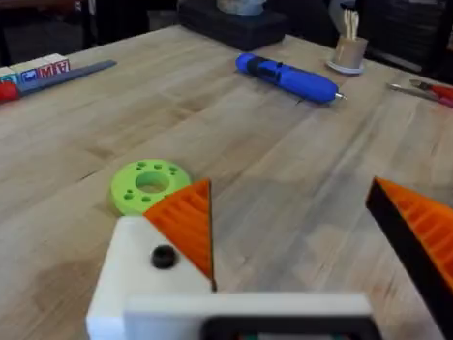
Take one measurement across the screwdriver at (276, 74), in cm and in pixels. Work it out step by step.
Actual size: about 22.2 cm
Edge pixels: (237, 61), (347, 98)
Apparent size = sqrt((347 - 237)^2 + (98 - 61)^2) = 116 px
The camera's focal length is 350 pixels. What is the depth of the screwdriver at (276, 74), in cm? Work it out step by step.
Distance = focal length * actual size / apparent size = 350 * 22.2 / 116 = 67.0 cm
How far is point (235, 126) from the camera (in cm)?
54.7
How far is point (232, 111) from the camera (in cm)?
58.3
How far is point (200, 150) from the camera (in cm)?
48.6
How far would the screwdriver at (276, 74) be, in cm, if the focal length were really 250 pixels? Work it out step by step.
Distance = focal length * actual size / apparent size = 250 * 22.2 / 116 = 47.8 cm
